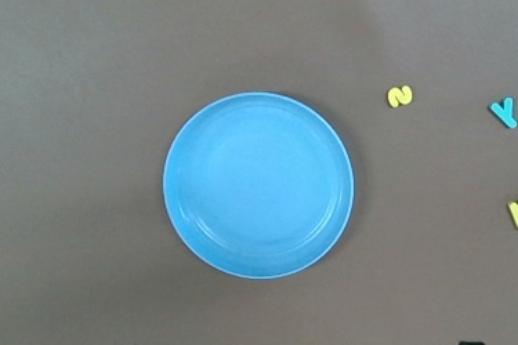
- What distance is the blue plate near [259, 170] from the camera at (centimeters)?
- 57.1 centimeters from the camera.
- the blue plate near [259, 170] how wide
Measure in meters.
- Roughly 0.197 meters.
